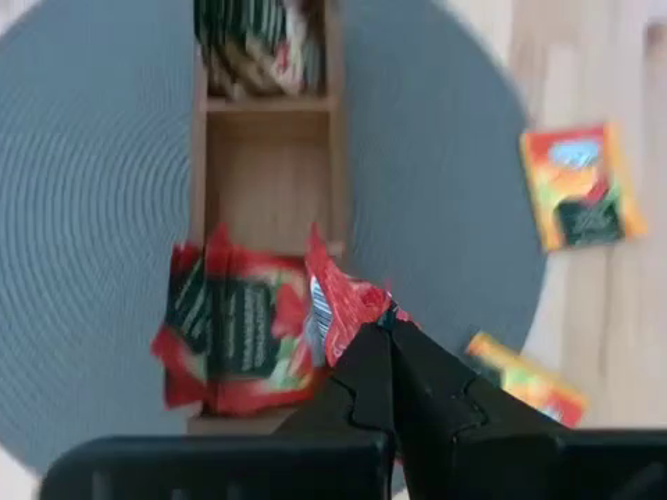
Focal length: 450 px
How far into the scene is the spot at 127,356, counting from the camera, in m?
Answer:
0.249
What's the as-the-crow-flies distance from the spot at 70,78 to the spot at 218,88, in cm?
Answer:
12.0
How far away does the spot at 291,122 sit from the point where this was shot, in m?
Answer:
0.250
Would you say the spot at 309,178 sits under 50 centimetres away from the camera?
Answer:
yes
